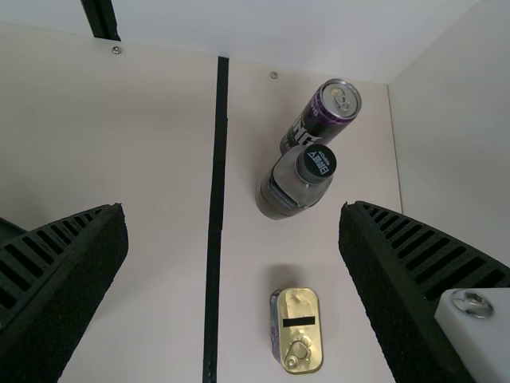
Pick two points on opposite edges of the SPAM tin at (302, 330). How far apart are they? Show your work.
Real size ≈ 6.2 cm
Edge pixels: (272, 332), (321, 329)
Apparent size = sqrt((321 - 272)^2 + (332 - 329)^2) = 49 px
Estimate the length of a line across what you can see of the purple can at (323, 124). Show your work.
Real size ≈ 5.2 cm
Edge pixels: (303, 110), (337, 134)
Apparent size = sqrt((337 - 303)^2 + (134 - 110)^2) = 42 px
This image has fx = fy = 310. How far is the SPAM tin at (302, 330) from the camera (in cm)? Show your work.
Depth = focal length * real size / apparent size = 310 * 6.2 / 49 = 39.2 cm
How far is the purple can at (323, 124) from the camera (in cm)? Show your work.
Depth = focal length * real size / apparent size = 310 * 5.2 / 42 = 38.4 cm
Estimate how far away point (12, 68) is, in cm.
44.3
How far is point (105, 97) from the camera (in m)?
0.462
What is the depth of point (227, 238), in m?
0.446
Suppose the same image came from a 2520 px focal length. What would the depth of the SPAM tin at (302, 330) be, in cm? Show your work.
Depth = focal length * real size / apparent size = 2520 * 6.2 / 49 = 318.9 cm
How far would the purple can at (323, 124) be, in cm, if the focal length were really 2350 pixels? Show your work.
Depth = focal length * real size / apparent size = 2350 * 5.2 / 42 = 291.0 cm
